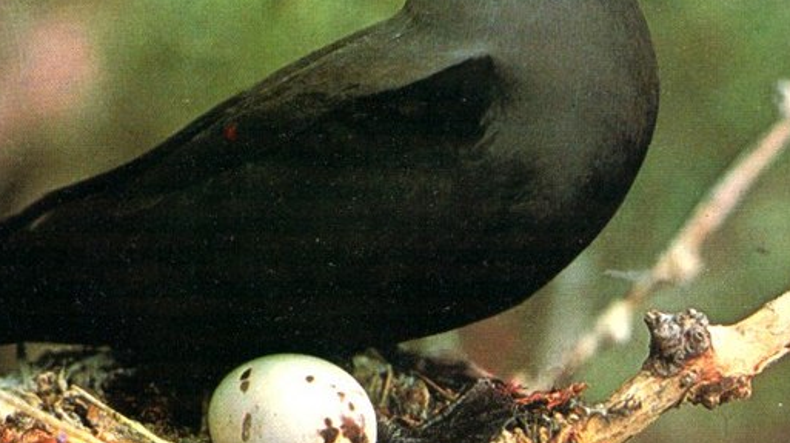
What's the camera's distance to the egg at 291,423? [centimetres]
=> It's about 50.7 cm away.
